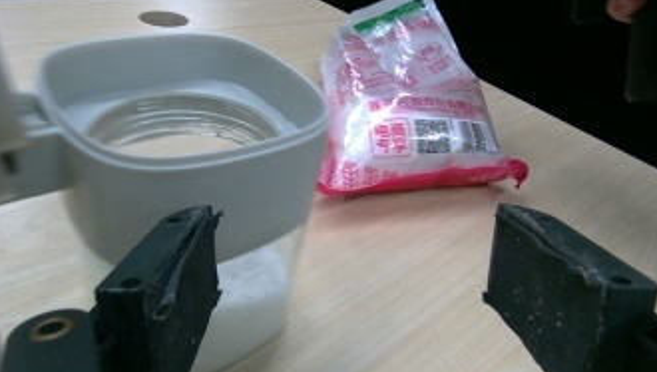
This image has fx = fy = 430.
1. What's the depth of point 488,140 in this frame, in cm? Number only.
27.5
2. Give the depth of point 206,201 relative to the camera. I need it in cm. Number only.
10.1
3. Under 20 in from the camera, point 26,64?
yep
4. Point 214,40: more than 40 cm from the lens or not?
nope
